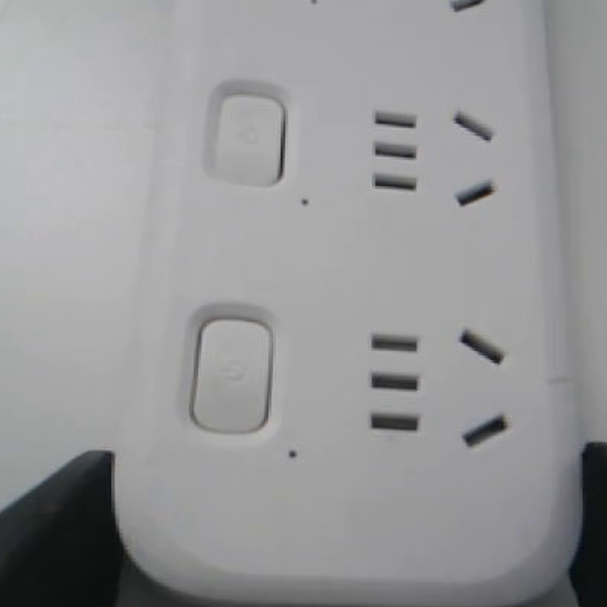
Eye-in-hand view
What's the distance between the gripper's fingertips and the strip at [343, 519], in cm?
1.3 centimetres
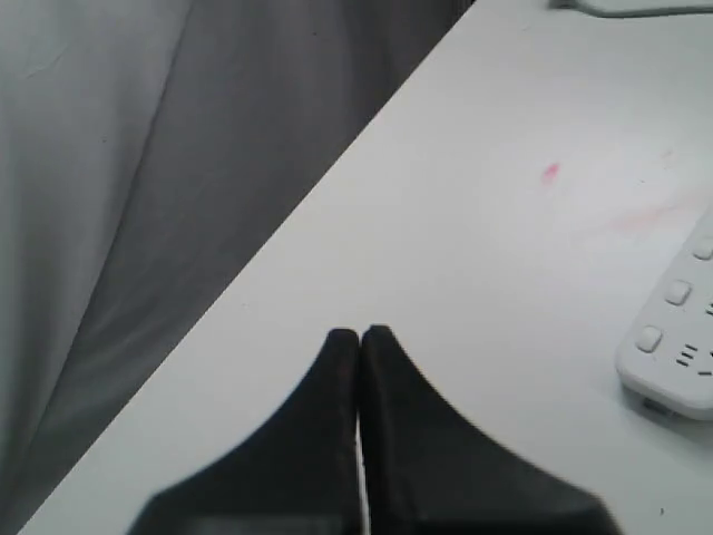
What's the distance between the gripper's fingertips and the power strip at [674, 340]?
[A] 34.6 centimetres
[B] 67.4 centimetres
[A] 34.6 centimetres
